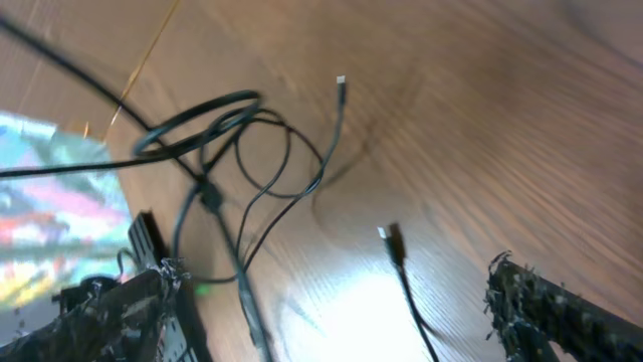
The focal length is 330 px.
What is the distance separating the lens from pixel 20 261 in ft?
3.331

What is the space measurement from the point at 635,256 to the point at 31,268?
4.739 feet

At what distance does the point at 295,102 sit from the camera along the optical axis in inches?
19.11

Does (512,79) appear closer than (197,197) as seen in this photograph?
Yes

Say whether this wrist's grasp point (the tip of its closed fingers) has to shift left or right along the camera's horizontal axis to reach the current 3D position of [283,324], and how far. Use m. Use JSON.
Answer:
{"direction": "left", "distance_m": 0.045}

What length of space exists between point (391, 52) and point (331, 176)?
0.172 metres

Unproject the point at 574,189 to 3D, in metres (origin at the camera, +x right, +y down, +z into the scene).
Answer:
(0.219, 0.009, 0.277)

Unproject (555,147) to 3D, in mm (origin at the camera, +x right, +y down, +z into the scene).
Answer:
(213, -29, 290)

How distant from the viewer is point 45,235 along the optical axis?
3.280 ft

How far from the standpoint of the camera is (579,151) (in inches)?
11.01

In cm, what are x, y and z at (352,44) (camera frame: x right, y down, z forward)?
(4.6, -18.3, 44.3)

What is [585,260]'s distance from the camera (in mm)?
265

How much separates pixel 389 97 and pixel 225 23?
41.1 centimetres

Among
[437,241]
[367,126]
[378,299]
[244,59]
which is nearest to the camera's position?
[437,241]

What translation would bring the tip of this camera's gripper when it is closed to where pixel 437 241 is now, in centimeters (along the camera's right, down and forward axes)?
(12.3, 2.9, 24.0)

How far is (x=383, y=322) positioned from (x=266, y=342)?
178 mm

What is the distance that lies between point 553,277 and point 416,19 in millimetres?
311

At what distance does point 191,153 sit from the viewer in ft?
2.050

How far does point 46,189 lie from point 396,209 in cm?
100.8

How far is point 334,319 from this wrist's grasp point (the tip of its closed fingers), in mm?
322

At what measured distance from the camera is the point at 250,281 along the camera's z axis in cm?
47.8

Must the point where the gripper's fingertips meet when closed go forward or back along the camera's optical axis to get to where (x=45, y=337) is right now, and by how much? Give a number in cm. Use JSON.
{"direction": "back", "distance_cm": 3.3}

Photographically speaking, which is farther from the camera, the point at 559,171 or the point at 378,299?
the point at 378,299

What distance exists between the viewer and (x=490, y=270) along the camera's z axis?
30.3 cm

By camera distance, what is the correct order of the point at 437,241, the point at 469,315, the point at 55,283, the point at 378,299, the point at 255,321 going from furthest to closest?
the point at 55,283
the point at 255,321
the point at 378,299
the point at 437,241
the point at 469,315

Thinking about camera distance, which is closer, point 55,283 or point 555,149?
point 555,149

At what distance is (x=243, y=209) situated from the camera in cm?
51.2
